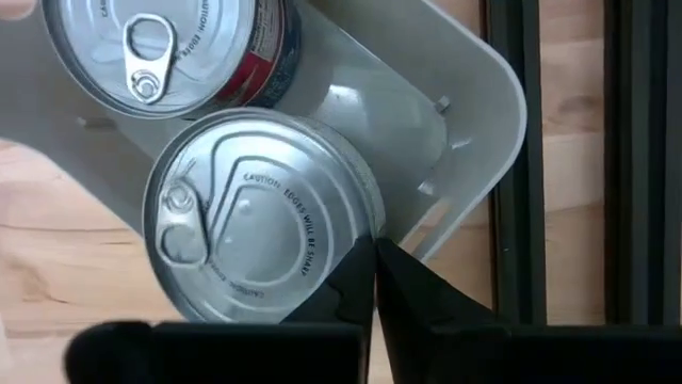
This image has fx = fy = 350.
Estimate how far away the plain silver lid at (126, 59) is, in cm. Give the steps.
Physical span ~ 7.1 cm
Opposite edges: (62, 59), (241, 59)
Span in pixels = 241 - 62 = 179 px
Depth = focal length * physical span / span in pixels = 350 * 7.1 / 179 = 13.9 cm
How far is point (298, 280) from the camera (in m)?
0.118
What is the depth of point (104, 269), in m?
0.226
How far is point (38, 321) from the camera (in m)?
0.240
